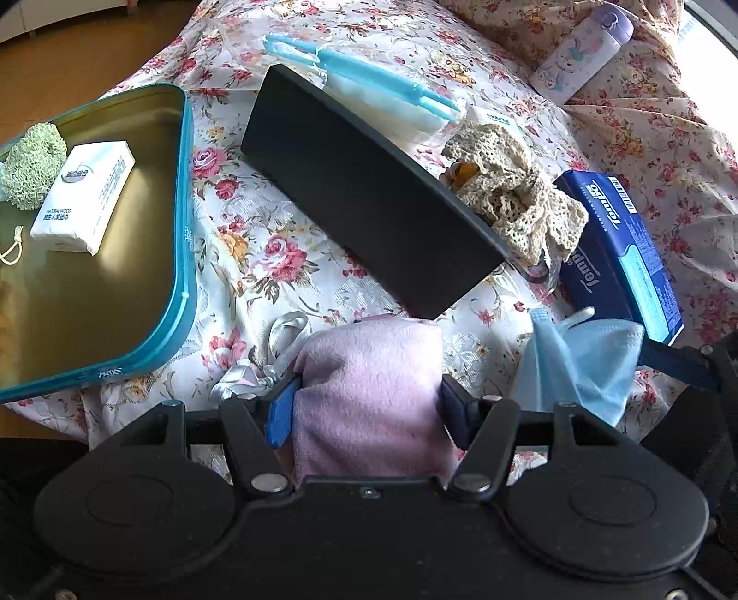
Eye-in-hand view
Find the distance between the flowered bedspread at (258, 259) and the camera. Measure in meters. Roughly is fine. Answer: Around 0.18 m.
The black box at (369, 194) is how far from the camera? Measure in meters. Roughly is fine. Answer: Around 0.17 m.
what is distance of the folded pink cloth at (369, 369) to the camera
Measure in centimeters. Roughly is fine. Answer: Around 13 cm.
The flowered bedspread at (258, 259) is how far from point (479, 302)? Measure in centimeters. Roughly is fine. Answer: Around 13 cm.
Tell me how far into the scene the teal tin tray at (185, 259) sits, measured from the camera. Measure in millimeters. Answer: Around 143 mm.
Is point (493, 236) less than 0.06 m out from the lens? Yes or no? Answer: No.
